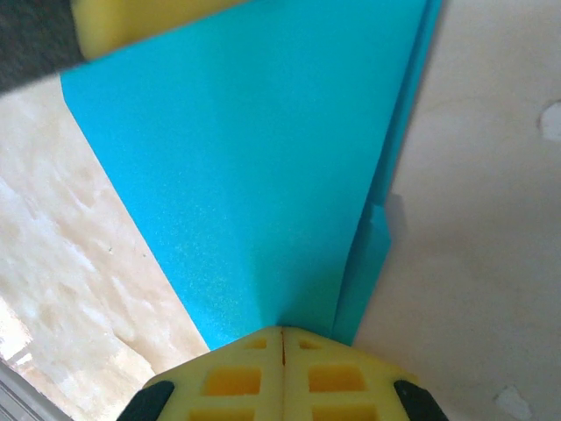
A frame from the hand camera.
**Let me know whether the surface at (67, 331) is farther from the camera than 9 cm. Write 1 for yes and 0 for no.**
1

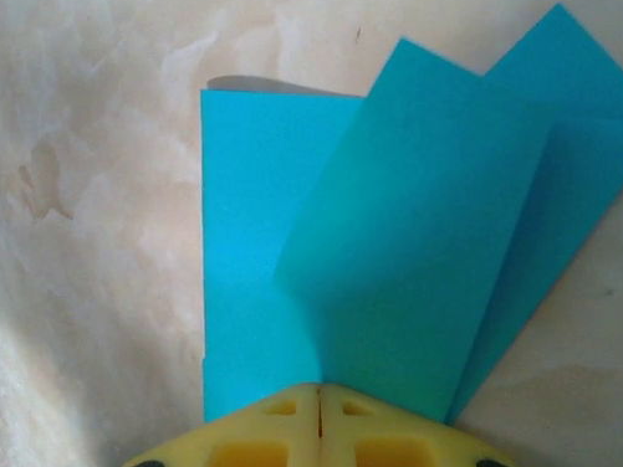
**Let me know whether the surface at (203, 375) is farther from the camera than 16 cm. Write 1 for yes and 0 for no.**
0

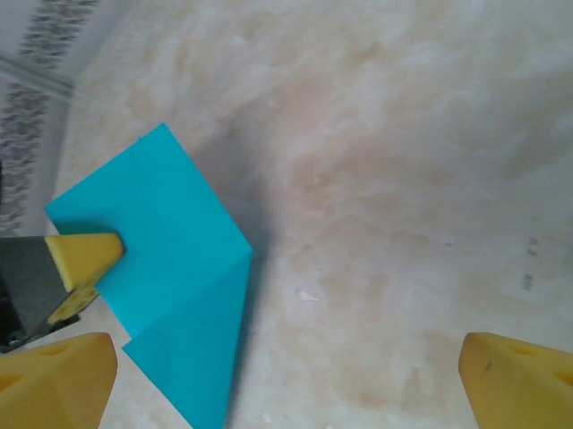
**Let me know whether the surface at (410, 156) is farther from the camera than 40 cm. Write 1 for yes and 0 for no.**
0

